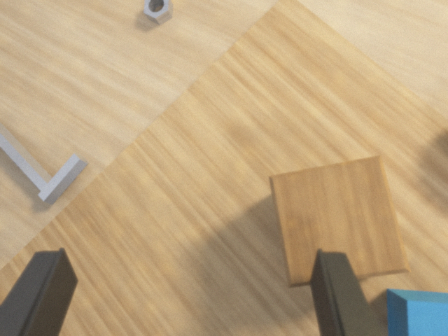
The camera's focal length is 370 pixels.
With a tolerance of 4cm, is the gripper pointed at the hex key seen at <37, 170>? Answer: no
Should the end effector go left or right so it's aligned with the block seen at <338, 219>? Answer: right
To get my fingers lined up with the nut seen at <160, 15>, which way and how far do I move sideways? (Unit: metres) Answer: I'd say 0.023m to the left.
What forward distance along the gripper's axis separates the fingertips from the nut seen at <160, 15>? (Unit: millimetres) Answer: Still 123mm.
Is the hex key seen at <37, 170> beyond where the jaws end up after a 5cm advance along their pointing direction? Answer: yes
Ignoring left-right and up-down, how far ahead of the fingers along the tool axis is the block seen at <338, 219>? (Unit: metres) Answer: Around 0.014m to go.
